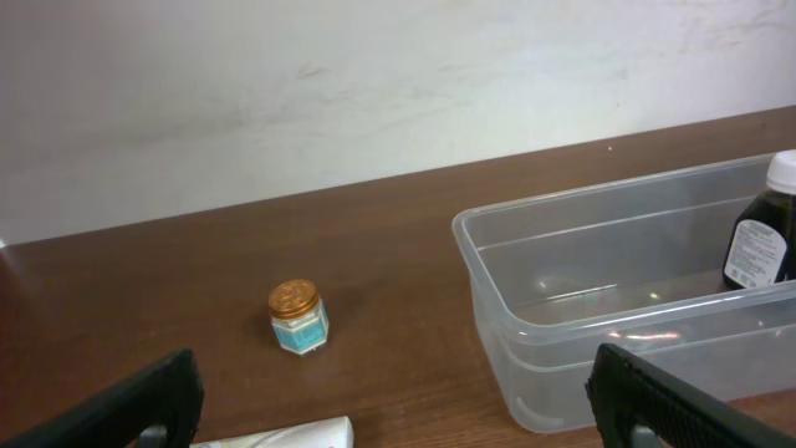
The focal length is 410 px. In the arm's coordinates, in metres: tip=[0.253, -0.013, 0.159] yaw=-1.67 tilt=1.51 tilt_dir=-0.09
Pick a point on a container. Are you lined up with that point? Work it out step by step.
Container: at (595, 259)
Where the gripper would land if lowered vertically: below the image
Gap right in the image ≈ 0.146 m
Gap up in the image ≈ 0.210 m
Image right, in the arm's axes = (cos(yaw), sin(yaw)) = (cos(-1.67), sin(-1.67)) = (-0.099, -0.995)
Image up, in the arm's axes = (-sin(yaw), cos(yaw)) = (0.995, -0.099)
Move = gap right × image right + gap up × image up = 0.146 × (-0.099, -0.995) + 0.210 × (0.995, -0.099) = (0.194, -0.166) m
Goal = tip + move = (0.253, -0.013) + (0.194, -0.166) = (0.447, -0.179) m
Distance to move = √(0.194² + (-0.166)²) = 0.255 m
Lined up (within 0.02 m)? 0.255 ≥ 0.02, so no
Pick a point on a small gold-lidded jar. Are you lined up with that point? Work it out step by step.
Small gold-lidded jar: at (300, 321)
Where the gripper would land if lowered vertically: below the image
Gap right in the image ≈ -0.096 m
Gap up in the image ≈ 0.170 m
Image right, in the arm's axes = (cos(yaw), sin(yaw)) = (cos(-1.67), sin(-1.67)) = (-0.099, -0.995)
Image up, in the arm's axes = (-sin(yaw), cos(yaw)) = (0.995, -0.099)
Move = gap right × image right + gap up × image up = -0.096 × (-0.099, -0.995) + 0.170 × (0.995, -0.099) = (0.179, 0.079) m
Goal = tip + move = (0.253, -0.013) + (0.179, 0.079) = (0.432, 0.066) m
Distance to move = √(0.179² + 0.079²) = 0.196 m
Lined up (within 0.02 m)? 0.196 ≥ 0.02, so no
